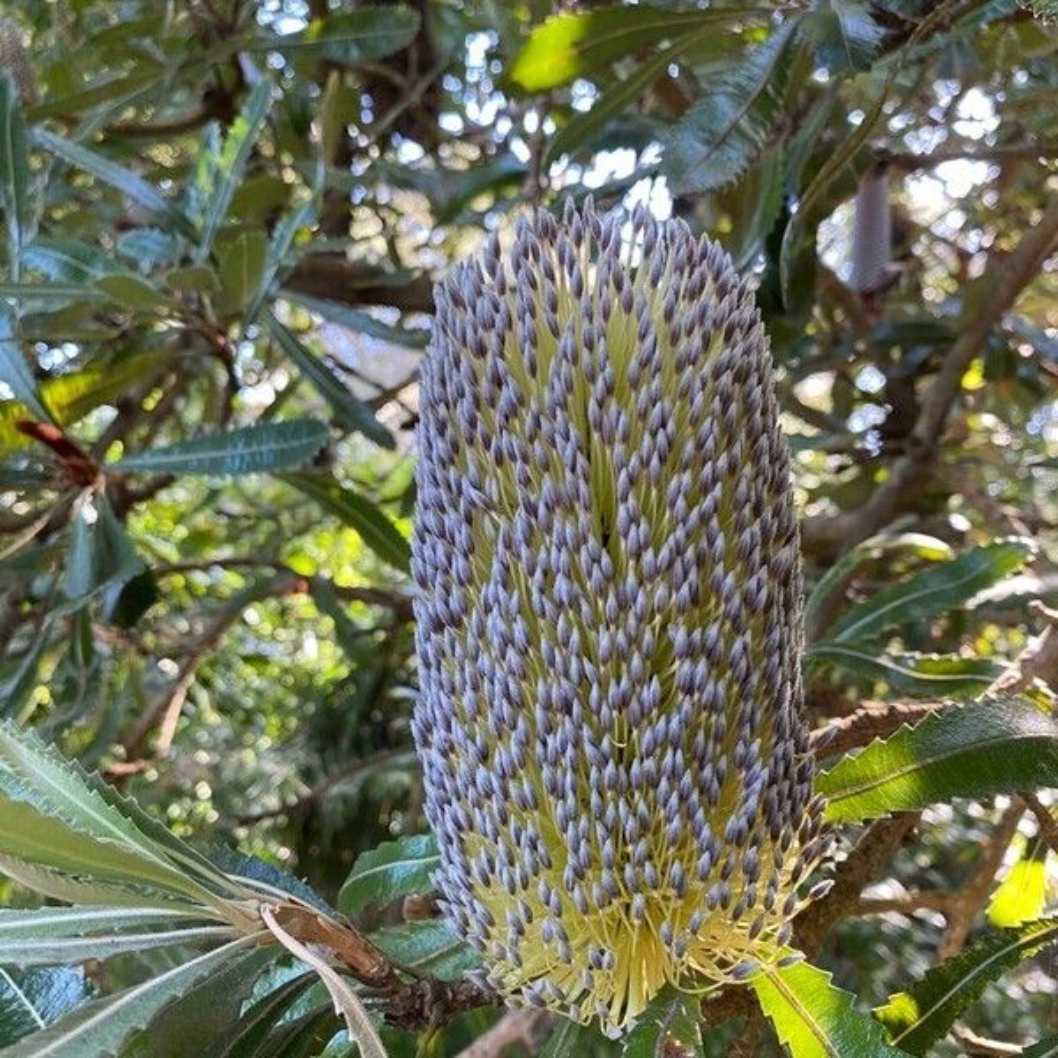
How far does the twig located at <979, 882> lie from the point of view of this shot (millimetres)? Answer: around 557 mm
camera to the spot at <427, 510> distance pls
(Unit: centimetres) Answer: around 44 cm
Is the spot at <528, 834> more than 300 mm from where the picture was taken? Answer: yes
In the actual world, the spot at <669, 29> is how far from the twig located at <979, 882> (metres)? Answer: around 0.30 m
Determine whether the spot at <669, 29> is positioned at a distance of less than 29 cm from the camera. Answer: no
